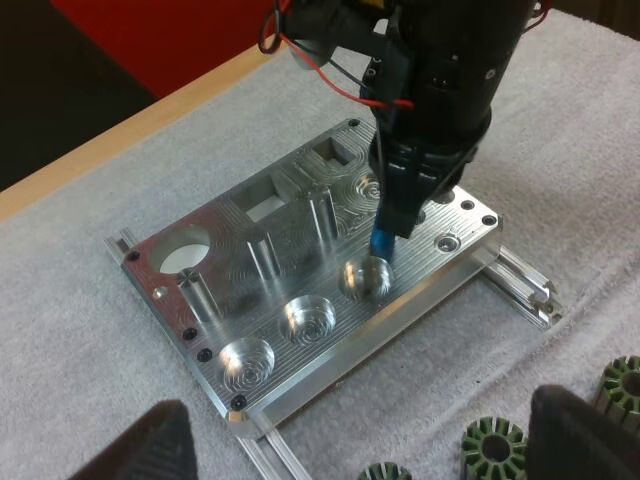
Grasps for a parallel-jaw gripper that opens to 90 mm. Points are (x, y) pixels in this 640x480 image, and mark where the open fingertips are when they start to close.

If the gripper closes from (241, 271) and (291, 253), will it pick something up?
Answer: Yes

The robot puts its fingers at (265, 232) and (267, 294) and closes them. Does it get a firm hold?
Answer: Yes

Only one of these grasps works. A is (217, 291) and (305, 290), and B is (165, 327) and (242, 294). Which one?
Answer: B

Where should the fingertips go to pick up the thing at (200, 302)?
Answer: [[175, 317], [226, 290]]

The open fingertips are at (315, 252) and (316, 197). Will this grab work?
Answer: Yes

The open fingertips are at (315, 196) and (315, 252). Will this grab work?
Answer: Yes

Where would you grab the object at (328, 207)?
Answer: [[289, 225], [360, 217]]

